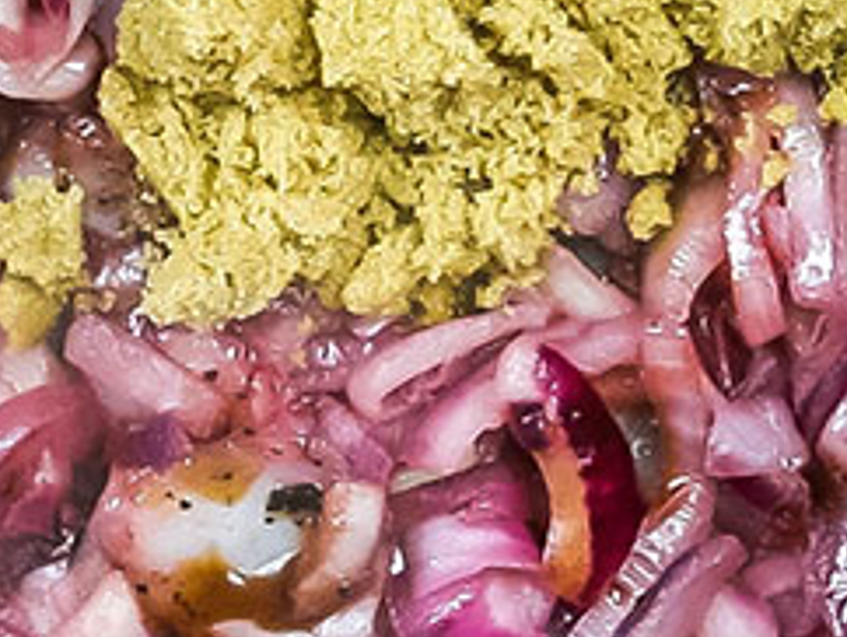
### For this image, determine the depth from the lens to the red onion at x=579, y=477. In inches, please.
26.0

